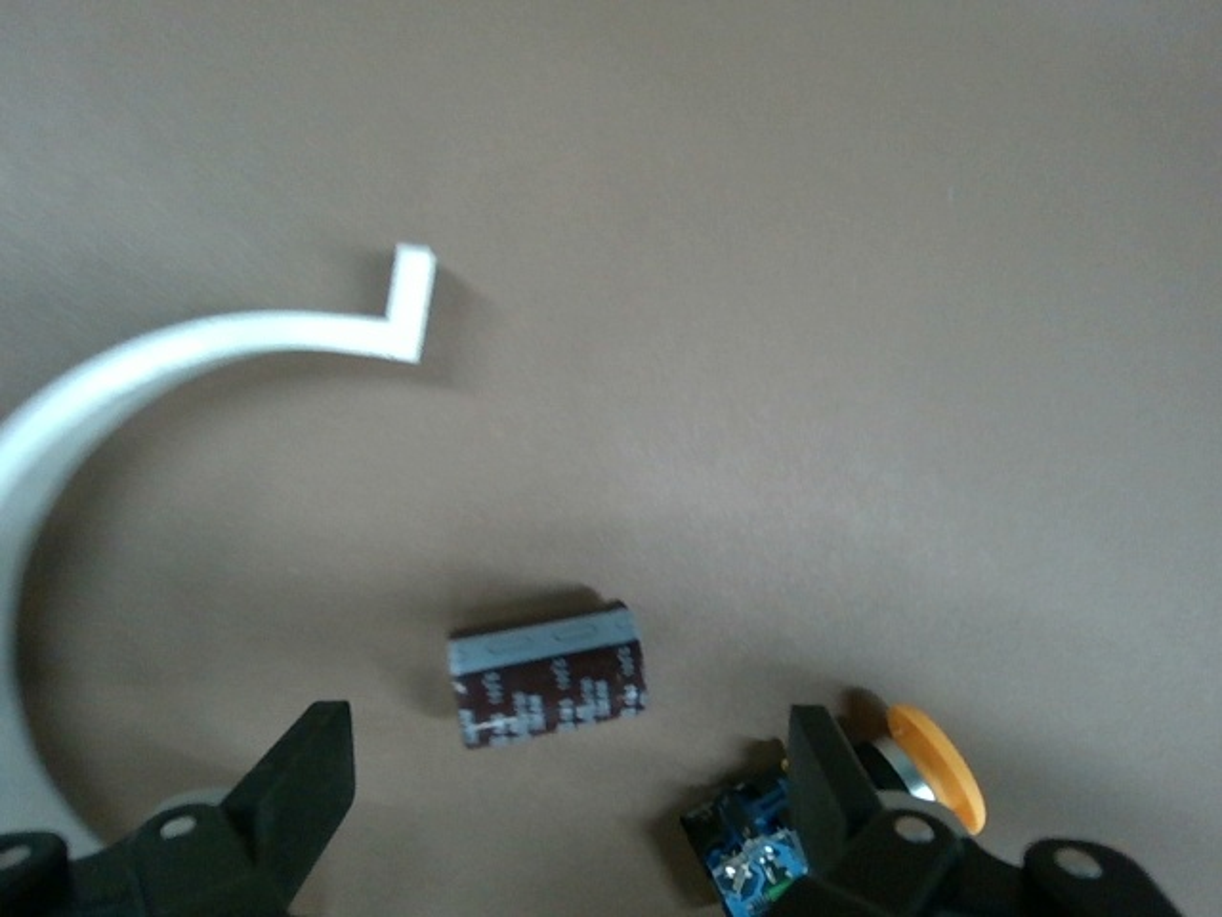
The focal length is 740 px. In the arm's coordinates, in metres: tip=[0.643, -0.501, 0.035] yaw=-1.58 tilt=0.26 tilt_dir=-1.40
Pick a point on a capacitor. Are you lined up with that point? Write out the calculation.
Capacitor: pixel (548, 675)
Going straight down, the gripper lands at: (557, 720)
Error right in the picture ≈ -0.002 m
Error up in the picture ≈ 0.011 m
Picture right, in the arm's axes = (cos(yaw), sin(yaw)) = (cos(-1.58), sin(-1.58)) = (-0.009, -1.000)
Picture up, in the arm's axes = (-sin(yaw), cos(yaw)) = (1.000, -0.009)
Move = error right · picture right + error up · picture up = -0.002 · (-0.009, -1.000) + 0.011 · (1.000, -0.009) = (0.011, 0.002) m
Target = tip + move = (0.643, -0.501) + (0.011, 0.002) = (0.654, -0.499) m
Length of the move = √(0.011² + 0.002²) = 0.011 m
Lined up (within 0.02 m)? 0.011 < 0.02, so yes
